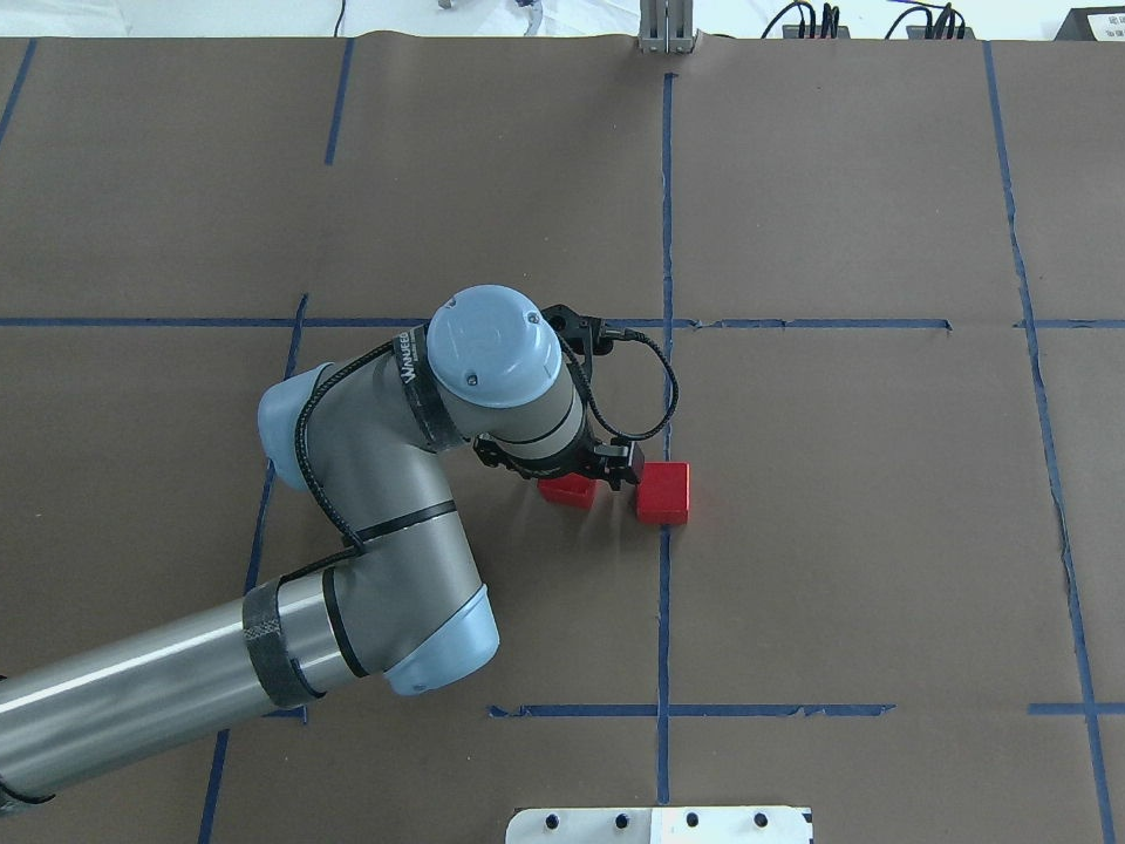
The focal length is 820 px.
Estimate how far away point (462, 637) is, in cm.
52.4
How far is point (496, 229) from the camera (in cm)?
93.7
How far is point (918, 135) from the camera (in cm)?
98.6
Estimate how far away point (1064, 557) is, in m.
0.813
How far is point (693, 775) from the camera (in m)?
0.735
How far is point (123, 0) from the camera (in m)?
1.195
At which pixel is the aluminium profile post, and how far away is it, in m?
(666, 27), 0.992 m
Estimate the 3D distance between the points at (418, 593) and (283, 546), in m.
0.369
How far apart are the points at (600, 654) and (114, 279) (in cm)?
68.3
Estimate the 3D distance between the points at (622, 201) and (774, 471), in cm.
36.6
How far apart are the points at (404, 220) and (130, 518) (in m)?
0.418
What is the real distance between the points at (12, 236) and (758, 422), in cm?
86.9
